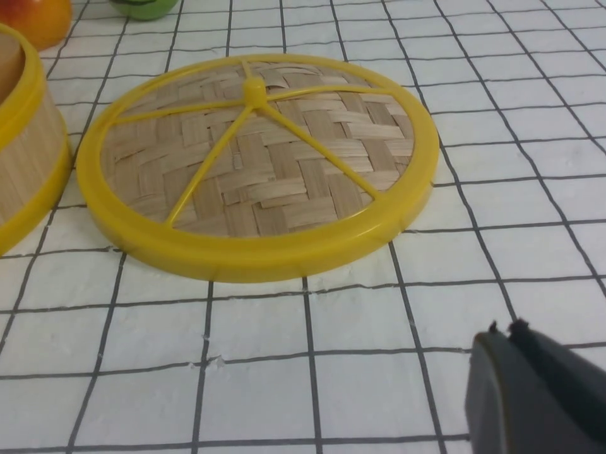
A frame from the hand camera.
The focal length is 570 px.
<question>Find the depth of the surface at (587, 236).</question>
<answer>311 mm.</answer>
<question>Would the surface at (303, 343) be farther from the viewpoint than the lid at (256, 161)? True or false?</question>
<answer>False.</answer>
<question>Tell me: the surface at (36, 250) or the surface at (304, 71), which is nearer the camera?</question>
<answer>The surface at (36, 250).</answer>
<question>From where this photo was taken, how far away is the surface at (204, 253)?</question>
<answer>284 mm.</answer>
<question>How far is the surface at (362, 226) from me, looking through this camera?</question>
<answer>294 mm.</answer>
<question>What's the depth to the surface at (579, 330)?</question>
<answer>266 mm.</answer>
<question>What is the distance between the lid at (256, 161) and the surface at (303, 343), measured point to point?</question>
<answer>110 mm.</answer>
